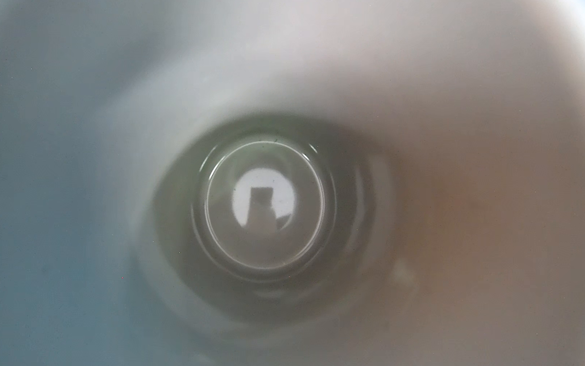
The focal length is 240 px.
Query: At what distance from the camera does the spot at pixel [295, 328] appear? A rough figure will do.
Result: 7 centimetres
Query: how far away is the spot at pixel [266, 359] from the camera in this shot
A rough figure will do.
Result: 7 centimetres
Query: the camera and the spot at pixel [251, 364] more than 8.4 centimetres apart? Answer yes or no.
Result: No
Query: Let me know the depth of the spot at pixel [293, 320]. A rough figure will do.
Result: 8 centimetres
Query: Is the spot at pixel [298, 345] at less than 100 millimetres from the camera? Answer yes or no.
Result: Yes
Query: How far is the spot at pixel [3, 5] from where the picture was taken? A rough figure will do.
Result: 4 centimetres
